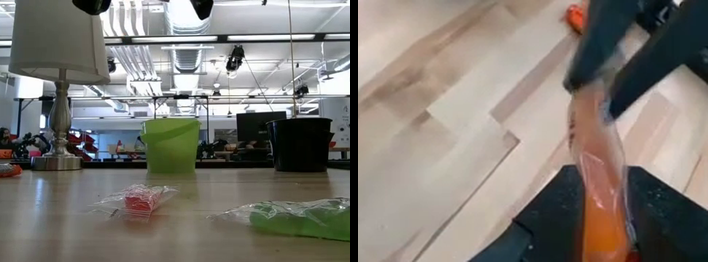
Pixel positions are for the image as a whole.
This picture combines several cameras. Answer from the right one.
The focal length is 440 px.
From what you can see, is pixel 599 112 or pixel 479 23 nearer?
pixel 599 112

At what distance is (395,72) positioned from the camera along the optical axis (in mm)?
424

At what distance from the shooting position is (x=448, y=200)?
38.7 cm

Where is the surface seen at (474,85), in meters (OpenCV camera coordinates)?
(-0.059, -0.047, 0.452)

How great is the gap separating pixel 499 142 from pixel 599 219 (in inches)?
13.50

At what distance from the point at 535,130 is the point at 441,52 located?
0.127 m

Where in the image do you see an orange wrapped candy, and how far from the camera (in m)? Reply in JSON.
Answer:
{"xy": [600, 193], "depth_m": 0.098}

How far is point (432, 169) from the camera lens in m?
0.395

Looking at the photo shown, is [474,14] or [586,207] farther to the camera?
[474,14]

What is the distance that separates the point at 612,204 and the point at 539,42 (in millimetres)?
437

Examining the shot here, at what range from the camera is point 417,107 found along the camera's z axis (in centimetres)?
41.7

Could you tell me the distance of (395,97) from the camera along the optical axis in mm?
412

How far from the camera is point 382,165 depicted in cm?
38.1

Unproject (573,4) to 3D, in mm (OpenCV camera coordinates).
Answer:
(52, -162, 552)

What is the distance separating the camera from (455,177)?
0.399 m

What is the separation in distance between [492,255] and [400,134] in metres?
0.352

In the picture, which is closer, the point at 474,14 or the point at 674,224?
the point at 674,224

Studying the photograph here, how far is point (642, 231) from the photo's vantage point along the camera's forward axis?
87 mm
